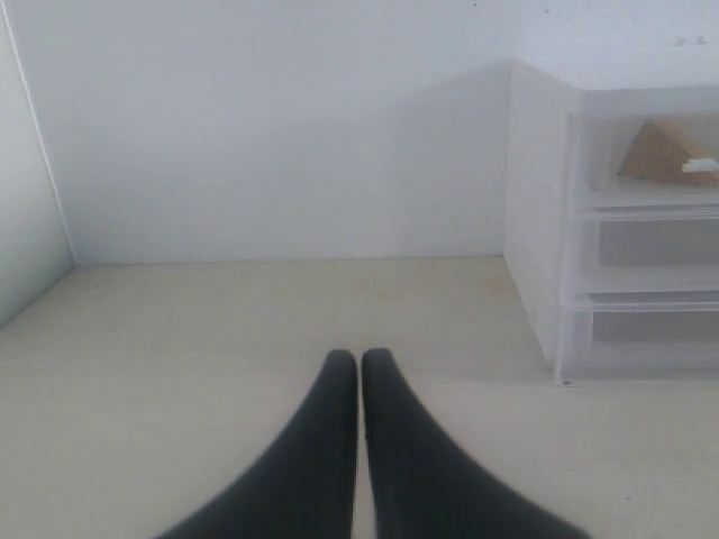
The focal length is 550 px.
Operator: Quick one: depth of the point at (x=367, y=261)? Reply in plain English.
Robot: From the lens, the point at (x=367, y=261) is about 70.1 cm away.
Operator: Can you tell if the point at (x=661, y=84) is closer to the camera than the point at (x=361, y=131)?
Robot: yes
Operator: Camera-to-point at (x=207, y=21) range? Reply in plain English.
Robot: The photo places the point at (x=207, y=21) at a depth of 59.8 cm.
Operator: Is the point at (x=129, y=91) nearer to the camera than the point at (x=308, y=364), or the other way round? Reply in plain English.
Robot: Of the point at (x=308, y=364) and the point at (x=129, y=91), nearest the camera position is the point at (x=308, y=364).
Operator: From the point at (x=367, y=62), how far is the point at (x=361, y=131)? Reply in plain English.
Robot: From the point at (x=367, y=62) to the point at (x=361, y=131) it is 7.7 cm.
